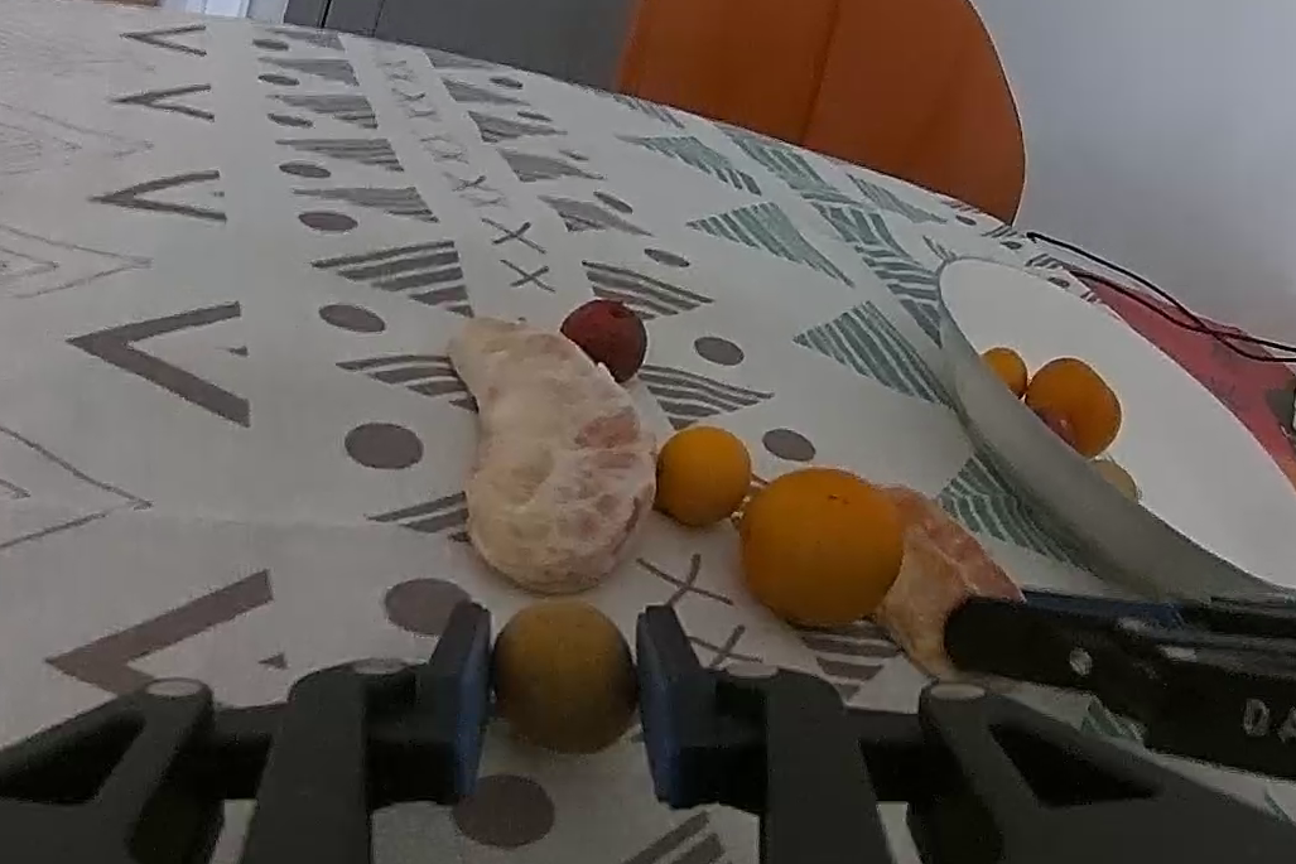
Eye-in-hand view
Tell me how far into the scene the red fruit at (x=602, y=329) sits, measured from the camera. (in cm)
The depth is 25.4 cm.
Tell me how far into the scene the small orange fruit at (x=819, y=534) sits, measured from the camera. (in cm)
The depth is 19.2 cm.
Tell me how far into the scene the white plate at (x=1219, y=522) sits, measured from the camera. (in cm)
The depth is 31.3 cm.
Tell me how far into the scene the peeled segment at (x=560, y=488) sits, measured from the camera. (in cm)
The depth is 19.3 cm.
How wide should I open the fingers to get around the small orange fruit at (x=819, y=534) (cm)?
Looks like 3.5 cm.
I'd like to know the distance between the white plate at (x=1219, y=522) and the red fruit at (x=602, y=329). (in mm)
Around 264 mm, point to point.
